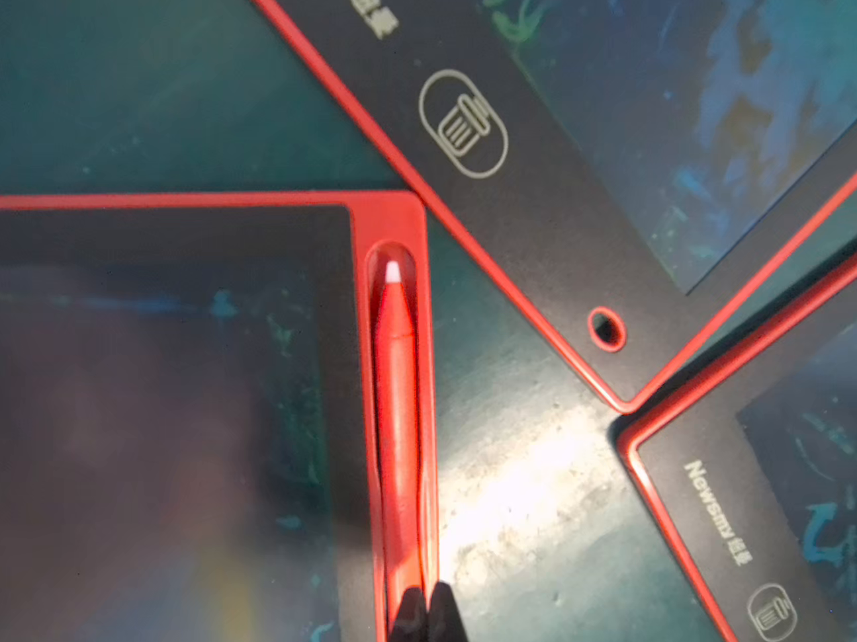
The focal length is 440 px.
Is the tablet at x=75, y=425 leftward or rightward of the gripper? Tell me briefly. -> I'd say left.
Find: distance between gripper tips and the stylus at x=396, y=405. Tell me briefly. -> Something like 1.5 in.
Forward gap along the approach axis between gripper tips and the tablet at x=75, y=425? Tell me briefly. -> 0.5 in forward.
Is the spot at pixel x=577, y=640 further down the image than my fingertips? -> Yes.
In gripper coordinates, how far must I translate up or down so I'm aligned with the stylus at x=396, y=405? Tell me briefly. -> Move the gripper 1.2 in up.
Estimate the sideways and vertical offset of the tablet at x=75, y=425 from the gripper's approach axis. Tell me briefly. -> Move the gripper 2.9 in left and 1.3 in up.
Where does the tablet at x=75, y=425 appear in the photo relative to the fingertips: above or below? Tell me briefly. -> In the photo, the tablet at x=75, y=425 is above the fingertips.
